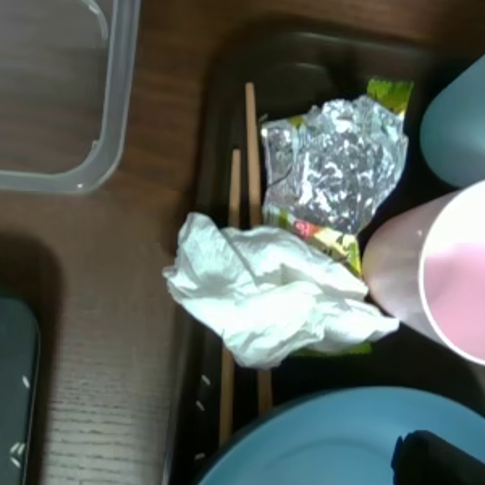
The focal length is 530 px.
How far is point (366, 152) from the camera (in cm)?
24.6
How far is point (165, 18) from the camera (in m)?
0.280
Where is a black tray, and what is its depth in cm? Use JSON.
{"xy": [309, 63], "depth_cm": 28.4}
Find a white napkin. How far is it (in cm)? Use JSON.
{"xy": [274, 296], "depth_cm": 25.4}
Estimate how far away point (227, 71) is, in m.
0.280
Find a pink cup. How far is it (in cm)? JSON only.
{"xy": [482, 261], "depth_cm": 25.7}
